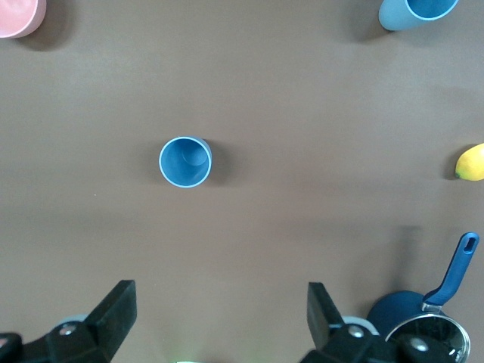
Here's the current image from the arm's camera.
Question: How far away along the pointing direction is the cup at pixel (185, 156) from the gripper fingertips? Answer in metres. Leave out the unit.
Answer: 0.390

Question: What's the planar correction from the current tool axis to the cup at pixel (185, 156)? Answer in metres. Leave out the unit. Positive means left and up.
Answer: +0.094, +0.063

